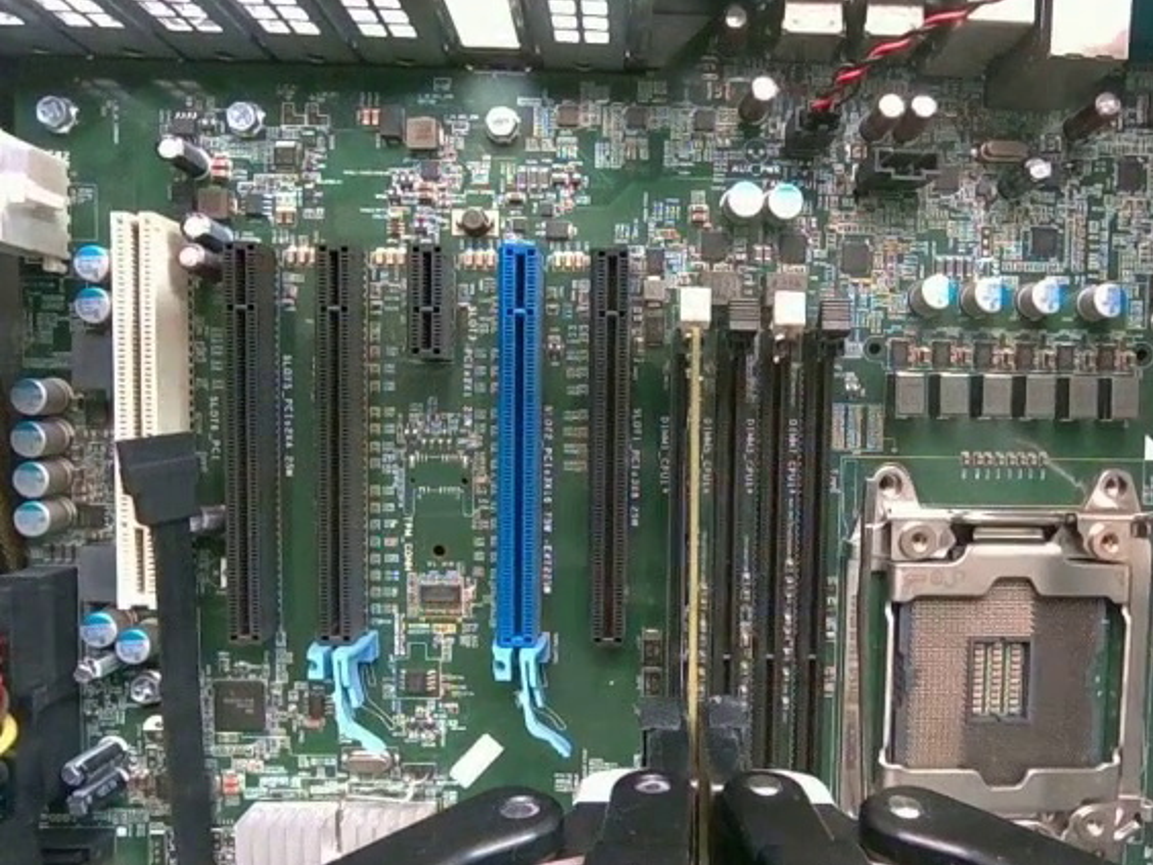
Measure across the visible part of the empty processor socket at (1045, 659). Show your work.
True size ≈ 6.6 cm
Endpoints: (888, 659), (1147, 659)
Size in the image = 1147 - 888 = 259 px
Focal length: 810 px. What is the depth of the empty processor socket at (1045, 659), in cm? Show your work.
Distance = focal length * true size / size in the image = 810 * 6.6 / 259 = 20.6 cm
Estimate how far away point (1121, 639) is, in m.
0.196
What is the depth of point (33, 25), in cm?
16.7
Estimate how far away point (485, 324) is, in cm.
18.8
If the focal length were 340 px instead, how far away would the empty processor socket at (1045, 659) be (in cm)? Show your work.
Distance = focal length * true size / size in the image = 340 * 6.6 / 259 = 8.7 cm
